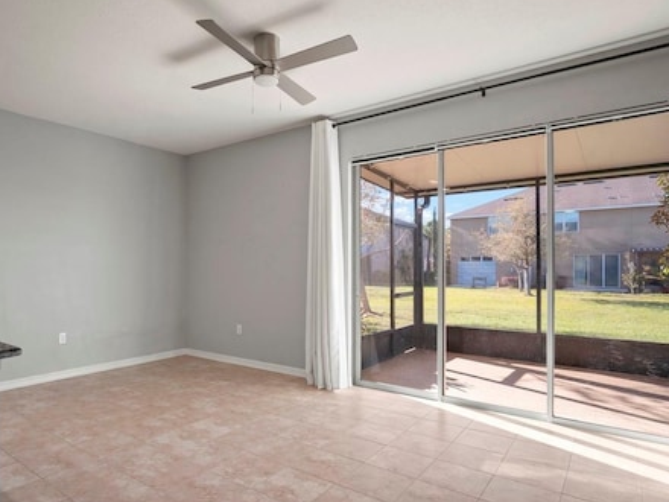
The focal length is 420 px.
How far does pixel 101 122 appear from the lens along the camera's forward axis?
4433mm

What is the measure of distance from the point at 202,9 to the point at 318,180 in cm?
225

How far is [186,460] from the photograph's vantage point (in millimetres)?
2594

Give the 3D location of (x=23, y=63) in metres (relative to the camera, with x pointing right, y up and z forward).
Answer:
(-2.45, 1.48, 3.05)

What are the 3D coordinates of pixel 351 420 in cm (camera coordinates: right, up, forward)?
(12, -143, 351)

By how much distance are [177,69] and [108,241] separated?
259 centimetres

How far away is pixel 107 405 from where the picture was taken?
3.52 meters

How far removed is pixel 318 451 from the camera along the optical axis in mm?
2875

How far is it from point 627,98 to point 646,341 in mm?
1874

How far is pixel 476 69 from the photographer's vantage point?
11.9 feet

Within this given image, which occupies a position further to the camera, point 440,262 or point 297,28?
point 440,262

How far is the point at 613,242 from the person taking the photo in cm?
363

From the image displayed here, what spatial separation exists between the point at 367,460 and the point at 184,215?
4.37m

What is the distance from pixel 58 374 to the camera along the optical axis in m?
4.26

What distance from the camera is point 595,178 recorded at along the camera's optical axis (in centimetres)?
378

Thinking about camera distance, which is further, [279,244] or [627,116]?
[279,244]

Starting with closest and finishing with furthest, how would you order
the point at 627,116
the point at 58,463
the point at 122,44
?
the point at 58,463, the point at 122,44, the point at 627,116

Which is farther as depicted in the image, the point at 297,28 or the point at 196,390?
the point at 196,390

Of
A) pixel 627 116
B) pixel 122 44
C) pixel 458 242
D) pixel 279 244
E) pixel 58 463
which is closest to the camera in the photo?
pixel 58 463

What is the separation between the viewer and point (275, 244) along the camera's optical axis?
511 cm

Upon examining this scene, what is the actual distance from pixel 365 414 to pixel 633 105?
10.3 ft

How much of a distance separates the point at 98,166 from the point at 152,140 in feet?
2.49

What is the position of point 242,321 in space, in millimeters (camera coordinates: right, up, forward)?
(-1222, -923, 5295)
